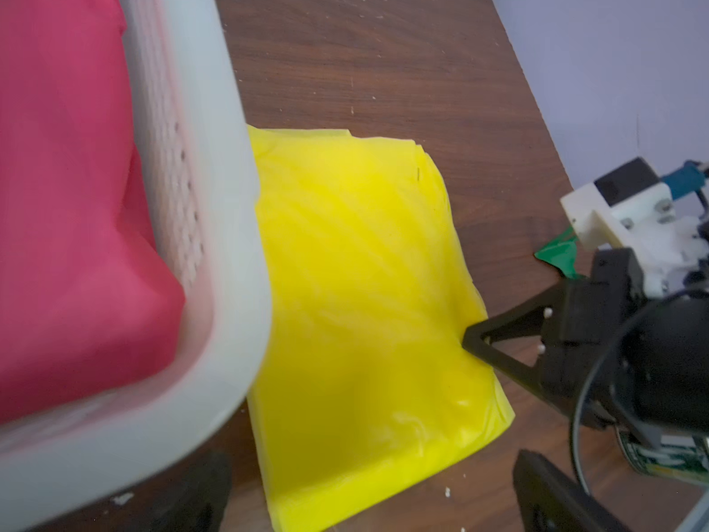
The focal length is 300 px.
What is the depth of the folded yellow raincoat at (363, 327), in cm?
18.5
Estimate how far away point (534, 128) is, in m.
0.374
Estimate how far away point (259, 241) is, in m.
0.087
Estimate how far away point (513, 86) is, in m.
0.382
